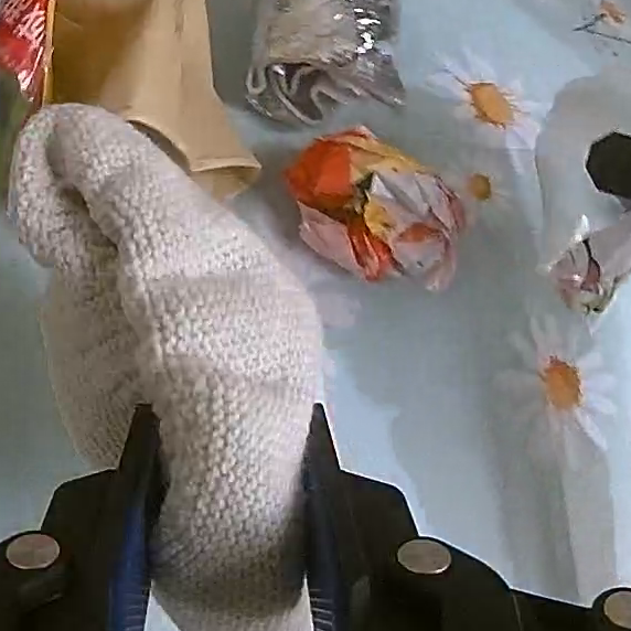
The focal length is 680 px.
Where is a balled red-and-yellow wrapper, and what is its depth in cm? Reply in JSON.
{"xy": [373, 206], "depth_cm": 21.0}
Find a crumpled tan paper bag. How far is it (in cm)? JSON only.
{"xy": [143, 73], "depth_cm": 18.3}
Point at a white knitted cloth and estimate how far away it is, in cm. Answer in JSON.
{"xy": [169, 337], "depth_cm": 9.9}
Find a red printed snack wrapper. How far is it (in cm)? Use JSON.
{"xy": [24, 29], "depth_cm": 17.5}
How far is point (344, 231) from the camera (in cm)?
21.8
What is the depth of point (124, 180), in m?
0.108
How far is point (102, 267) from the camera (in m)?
0.110
